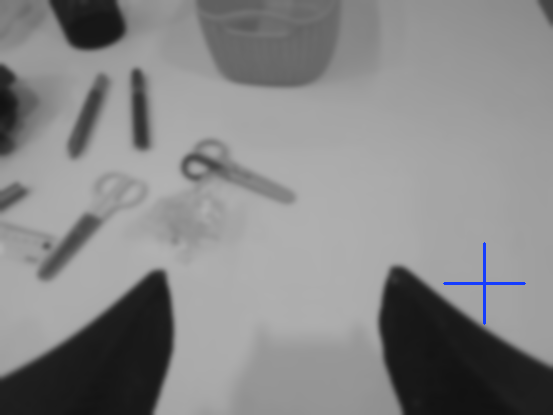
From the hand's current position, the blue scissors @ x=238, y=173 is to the left.
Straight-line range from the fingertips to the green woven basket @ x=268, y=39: 37.0 centimeters.
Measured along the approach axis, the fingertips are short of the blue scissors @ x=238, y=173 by 29.2 centimeters.
